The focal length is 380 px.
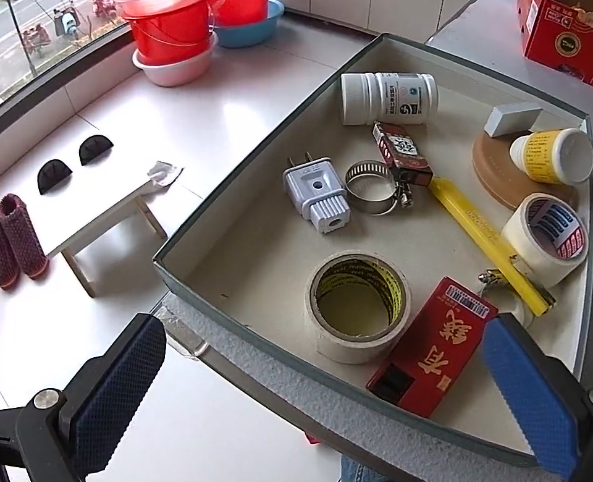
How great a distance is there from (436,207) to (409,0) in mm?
1270

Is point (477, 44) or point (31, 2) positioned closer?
point (477, 44)

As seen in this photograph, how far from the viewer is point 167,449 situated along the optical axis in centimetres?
60.6

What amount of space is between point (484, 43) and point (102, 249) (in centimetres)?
90.2

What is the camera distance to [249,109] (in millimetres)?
1147

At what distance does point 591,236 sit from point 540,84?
0.821 ft

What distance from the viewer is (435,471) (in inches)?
5.73

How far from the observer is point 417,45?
0.295 meters

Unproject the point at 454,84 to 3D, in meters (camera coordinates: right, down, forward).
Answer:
(0.142, -0.139, 0.299)

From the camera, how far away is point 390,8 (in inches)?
47.02

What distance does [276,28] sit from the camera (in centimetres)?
147.3

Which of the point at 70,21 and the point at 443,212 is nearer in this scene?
the point at 443,212

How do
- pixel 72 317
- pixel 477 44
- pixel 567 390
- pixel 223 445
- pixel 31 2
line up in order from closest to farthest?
pixel 567 390 → pixel 477 44 → pixel 223 445 → pixel 72 317 → pixel 31 2

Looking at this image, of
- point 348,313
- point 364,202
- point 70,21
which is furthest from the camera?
point 70,21

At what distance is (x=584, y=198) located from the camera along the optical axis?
20.4cm

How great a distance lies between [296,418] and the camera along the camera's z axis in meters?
0.168

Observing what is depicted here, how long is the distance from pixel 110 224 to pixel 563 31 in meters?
0.897

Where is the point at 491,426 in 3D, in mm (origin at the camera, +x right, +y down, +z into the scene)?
(93, 94, 154)

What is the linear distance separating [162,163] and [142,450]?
2.408ft

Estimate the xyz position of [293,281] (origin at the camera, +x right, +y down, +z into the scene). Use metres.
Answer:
(-0.002, 0.021, 0.201)

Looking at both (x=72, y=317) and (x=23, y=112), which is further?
(x=23, y=112)

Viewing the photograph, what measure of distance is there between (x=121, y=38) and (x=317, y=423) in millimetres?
1480

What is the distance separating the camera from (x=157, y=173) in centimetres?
99.3
